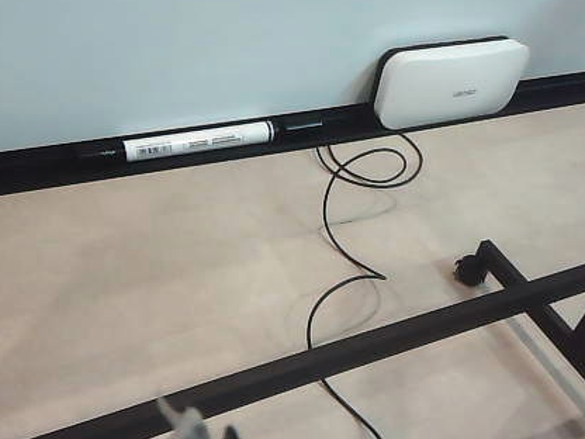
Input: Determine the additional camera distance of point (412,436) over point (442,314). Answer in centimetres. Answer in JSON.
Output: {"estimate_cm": 23}
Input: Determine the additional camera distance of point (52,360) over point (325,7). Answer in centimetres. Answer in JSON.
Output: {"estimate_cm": 64}
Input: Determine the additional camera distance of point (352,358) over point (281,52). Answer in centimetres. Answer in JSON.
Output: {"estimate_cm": 33}
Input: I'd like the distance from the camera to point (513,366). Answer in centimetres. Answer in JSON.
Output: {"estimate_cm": 119}
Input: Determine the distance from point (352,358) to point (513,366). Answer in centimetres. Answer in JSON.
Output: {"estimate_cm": 55}
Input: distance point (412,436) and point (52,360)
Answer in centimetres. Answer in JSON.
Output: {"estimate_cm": 61}
